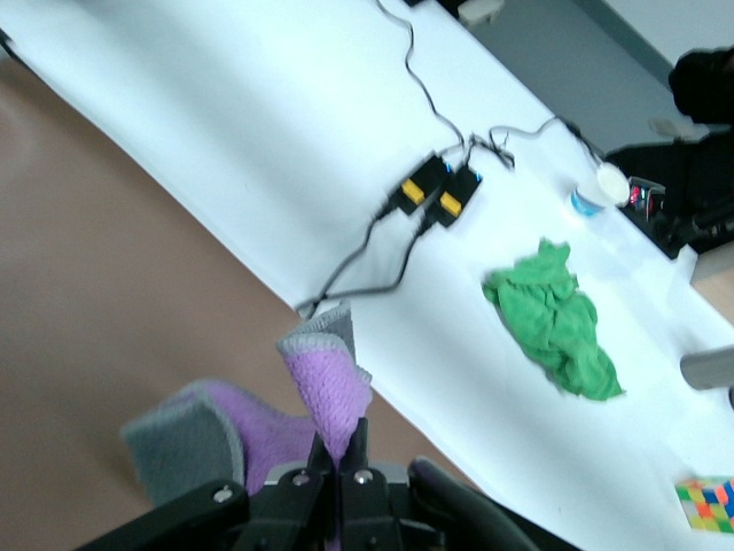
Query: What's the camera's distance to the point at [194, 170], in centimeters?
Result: About 53.2 centimeters from the camera.
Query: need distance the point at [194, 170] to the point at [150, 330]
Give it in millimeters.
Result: ~202 millimeters
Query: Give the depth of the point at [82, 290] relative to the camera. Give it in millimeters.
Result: I'd say 434 millimeters.
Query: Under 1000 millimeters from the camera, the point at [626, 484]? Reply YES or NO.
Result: YES
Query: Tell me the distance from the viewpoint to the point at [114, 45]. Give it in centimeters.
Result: Around 56.0 centimeters.
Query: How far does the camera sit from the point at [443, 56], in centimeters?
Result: Close to 80.2 centimeters.
